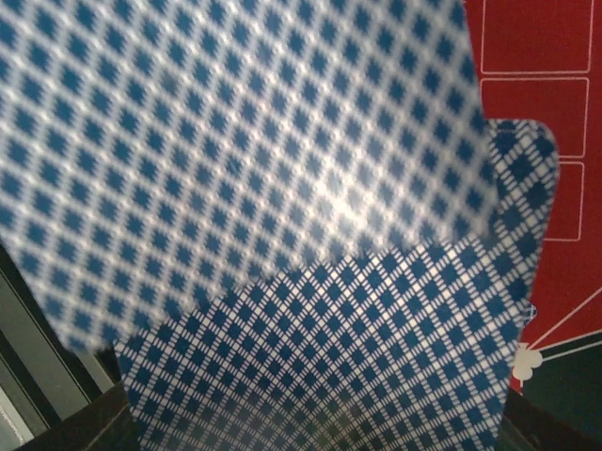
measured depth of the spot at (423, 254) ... 59 mm.
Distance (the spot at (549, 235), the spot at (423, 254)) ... 142 mm.
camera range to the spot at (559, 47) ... 162 mm.
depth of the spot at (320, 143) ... 56 mm.
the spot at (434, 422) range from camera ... 64 mm.
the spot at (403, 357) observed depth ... 63 mm.
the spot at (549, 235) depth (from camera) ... 165 mm.
